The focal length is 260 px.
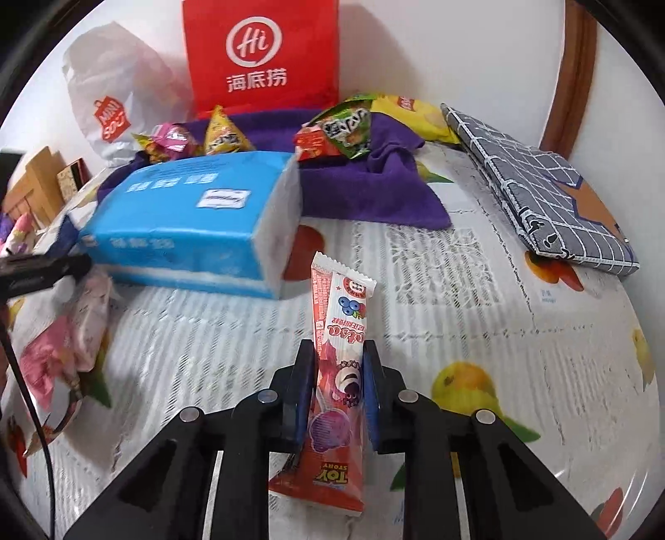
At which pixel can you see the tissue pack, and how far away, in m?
[191,216], 0.109 m

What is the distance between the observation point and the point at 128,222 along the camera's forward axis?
10.9cm

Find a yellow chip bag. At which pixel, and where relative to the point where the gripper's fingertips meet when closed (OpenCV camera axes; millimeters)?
[412,112], offset (111, -295, 187)

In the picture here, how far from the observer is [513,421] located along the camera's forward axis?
0.10 m

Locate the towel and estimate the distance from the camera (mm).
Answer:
(374,187), 176 mm

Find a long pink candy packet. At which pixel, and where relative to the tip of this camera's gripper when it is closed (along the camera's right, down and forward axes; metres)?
(339, 353), offset (-0.001, -0.006, -0.022)

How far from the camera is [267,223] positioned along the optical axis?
0.12 m

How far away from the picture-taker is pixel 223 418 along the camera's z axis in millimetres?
66

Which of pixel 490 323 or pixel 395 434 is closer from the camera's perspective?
pixel 395 434

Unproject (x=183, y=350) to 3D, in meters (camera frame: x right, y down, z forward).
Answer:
(-0.090, 0.039, 0.125)

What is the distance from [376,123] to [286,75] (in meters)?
0.15

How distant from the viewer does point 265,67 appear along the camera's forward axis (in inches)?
9.94

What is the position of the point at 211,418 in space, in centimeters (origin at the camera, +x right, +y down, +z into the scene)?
(-4.0, 4.3, 6.5)

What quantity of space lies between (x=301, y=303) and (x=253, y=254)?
47mm

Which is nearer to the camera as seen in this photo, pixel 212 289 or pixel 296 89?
pixel 212 289

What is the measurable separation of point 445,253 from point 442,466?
0.16m

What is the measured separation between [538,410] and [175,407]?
205 millimetres

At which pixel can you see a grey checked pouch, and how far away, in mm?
(540,187), 235 mm

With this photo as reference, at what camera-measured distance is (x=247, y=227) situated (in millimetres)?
107

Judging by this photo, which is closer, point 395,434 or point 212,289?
point 395,434

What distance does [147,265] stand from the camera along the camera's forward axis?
0.420ft

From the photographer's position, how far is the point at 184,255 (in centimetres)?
11.6
